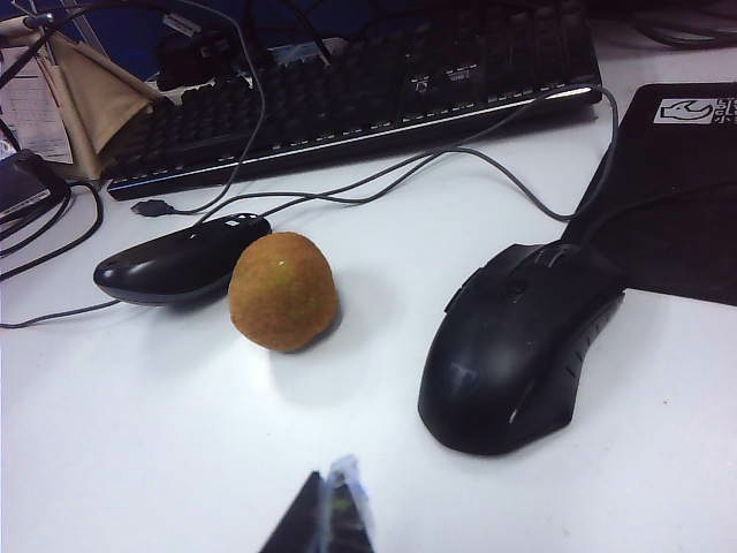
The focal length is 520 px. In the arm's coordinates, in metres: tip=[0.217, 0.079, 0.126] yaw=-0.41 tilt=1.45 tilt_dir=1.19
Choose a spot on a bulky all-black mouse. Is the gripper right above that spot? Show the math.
Bulky all-black mouse: at (519, 345)
Spot straight below the gripper: below the image
Gap right in the image ≈ 0.044 m
Gap up in the image ≈ 0.094 m
Image right, in the arm's axes = (cos(yaw), sin(yaw)) = (cos(-0.41), sin(-0.41)) = (0.917, -0.399)
Image up, in the arm's axes = (-sin(yaw), cos(yaw)) = (0.399, 0.917)
Move = gap right * image right + gap up * image up = 0.044 * (0.917, -0.399) + 0.094 * (0.399, 0.917) = (0.078, 0.069) m
Target = tip + move = (0.217, 0.079) + (0.078, 0.069) = (0.295, 0.148) m
Length of the move = sqrt(0.078^2 + 0.069^2) = 0.104 m
Lined up (within 0.02 m)? 0.104 >= 0.02, so no
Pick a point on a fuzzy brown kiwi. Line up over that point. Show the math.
Fuzzy brown kiwi: at (281, 289)
Spot straight below the gripper: below the image
Gap right in the image ≈ -0.061 m
Gap up in the image ≈ 0.145 m
Image right, in the arm's axes = (cos(yaw), sin(yaw)) = (cos(-0.41), sin(-0.41)) = (0.917, -0.399)
Image up, in the arm's axes = (-sin(yaw), cos(yaw)) = (0.399, 0.917)
Move = gap right * image right + gap up * image up = -0.061 * (0.917, -0.399) + 0.145 * (0.399, 0.917) = (0.002, 0.157) m
Target = tip + move = (0.217, 0.079) + (0.002, 0.157) = (0.219, 0.236) m
Length of the move = sqrt(0.002^2 + 0.157^2) = 0.157 m
Lined up already (within 0.02 m)? 0.157 >= 0.02, so no
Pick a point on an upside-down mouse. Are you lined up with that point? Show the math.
Upside-down mouse: at (179, 263)
Spot straight below the gripper: below the image
Gap right in the image ≈ -0.137 m
Gap up in the image ≈ 0.198 m
Image right, in the arm's axes = (cos(yaw), sin(yaw)) = (cos(-0.41), sin(-0.41)) = (0.917, -0.399)
Image up, in the arm's axes = (-sin(yaw), cos(yaw)) = (0.399, 0.917)
Move = gap right * image right + gap up * image up = -0.137 * (0.917, -0.399) + 0.198 * (0.399, 0.917) = (-0.047, 0.236) m
Target = tip + move = (0.217, 0.079) + (-0.047, 0.236) = (0.170, 0.315) m
Length of the move = sqrt((-0.047)^2 + 0.236^2) = 0.241 m
Lined up (within 0.02 m)? 0.241 >= 0.02, so no
